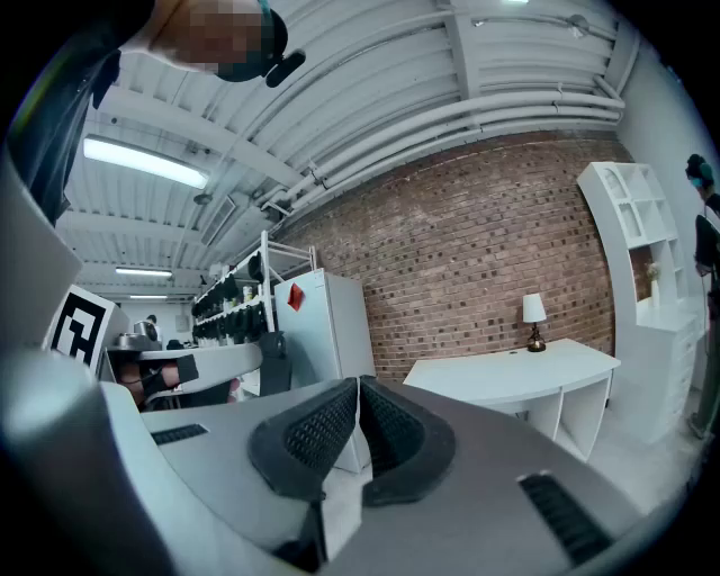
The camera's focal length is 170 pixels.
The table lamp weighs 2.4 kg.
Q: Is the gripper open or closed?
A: The gripper is closed, or very nearly so.
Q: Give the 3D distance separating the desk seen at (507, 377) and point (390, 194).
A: around 5.4 feet
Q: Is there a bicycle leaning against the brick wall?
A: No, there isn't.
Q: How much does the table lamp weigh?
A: 2.4 kg
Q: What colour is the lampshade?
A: The lampshade is white.
